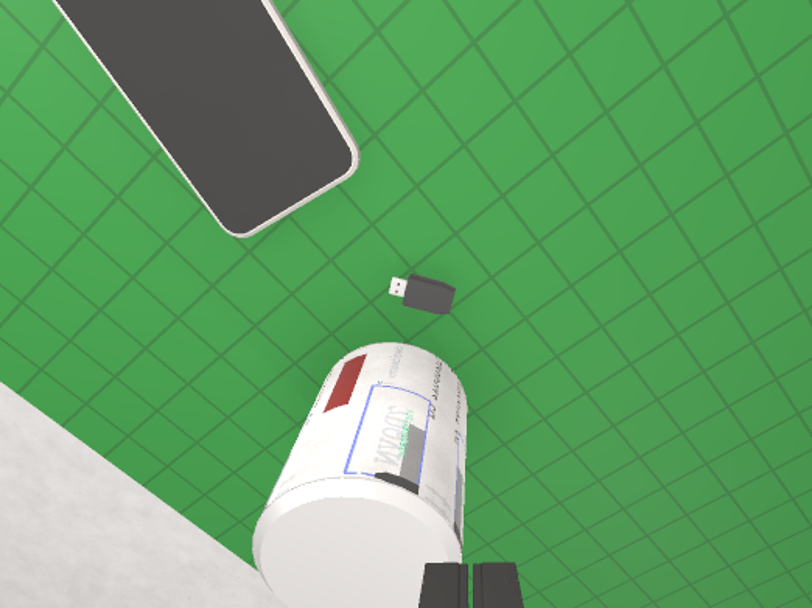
- Is the plug sitting left or right of the fingertips?
= left
- what's the forward distance to the can from the fingertips along the gripper's pointing direction
I need it in m. Number only.
= 0.056
- Relative to my fingertips, how far to the side is the phone in m? Number only. Positive means right.
= -0.095
- my fingertips and the spot at pixel (674, 129): how far apart in m? Number only.
= 0.199
